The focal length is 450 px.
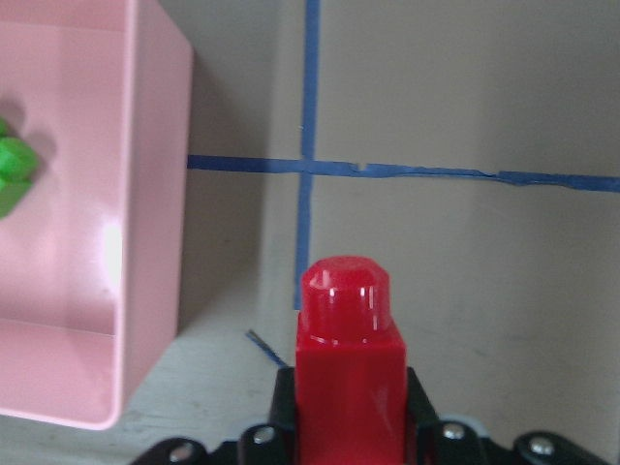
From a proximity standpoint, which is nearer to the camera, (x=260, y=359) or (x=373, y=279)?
(x=373, y=279)

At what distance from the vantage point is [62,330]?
0.344 meters

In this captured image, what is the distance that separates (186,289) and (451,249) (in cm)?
19.4

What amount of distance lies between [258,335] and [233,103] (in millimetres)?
168

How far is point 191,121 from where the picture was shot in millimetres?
317

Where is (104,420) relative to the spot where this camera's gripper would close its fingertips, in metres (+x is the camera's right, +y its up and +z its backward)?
(-0.124, -0.044, -0.082)

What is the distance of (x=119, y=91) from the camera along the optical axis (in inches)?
12.45

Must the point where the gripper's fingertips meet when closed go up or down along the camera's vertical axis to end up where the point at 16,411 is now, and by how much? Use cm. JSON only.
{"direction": "down", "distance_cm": 4.1}

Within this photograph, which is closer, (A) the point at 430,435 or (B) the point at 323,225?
(A) the point at 430,435

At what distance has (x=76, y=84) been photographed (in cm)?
31.8

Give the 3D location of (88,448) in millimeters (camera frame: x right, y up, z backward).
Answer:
(-180, -173, -361)

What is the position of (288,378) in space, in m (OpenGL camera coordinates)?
(-0.008, -0.048, -0.148)

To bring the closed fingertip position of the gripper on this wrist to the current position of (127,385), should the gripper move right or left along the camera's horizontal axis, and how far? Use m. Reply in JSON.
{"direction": "left", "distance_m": 0.112}

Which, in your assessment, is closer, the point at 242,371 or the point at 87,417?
the point at 87,417

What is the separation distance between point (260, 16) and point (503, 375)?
11.88 inches

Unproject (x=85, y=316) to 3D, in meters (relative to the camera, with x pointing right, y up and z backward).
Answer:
(-0.173, -0.064, -0.343)

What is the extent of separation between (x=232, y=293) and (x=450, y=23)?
0.779 feet

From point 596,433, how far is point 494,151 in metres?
0.216

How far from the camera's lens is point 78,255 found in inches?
13.23

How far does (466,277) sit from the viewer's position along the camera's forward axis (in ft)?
1.032

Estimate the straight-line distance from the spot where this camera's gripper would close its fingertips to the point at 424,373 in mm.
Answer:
186

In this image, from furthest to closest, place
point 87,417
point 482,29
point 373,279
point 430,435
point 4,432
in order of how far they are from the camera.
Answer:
point 4,432 > point 482,29 > point 87,417 > point 373,279 > point 430,435

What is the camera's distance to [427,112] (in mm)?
302

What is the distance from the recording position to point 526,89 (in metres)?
0.295

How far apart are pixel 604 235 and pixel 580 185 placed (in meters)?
0.038

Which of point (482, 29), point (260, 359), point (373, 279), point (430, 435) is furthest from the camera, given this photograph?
point (260, 359)

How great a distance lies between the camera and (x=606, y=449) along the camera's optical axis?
1.055ft
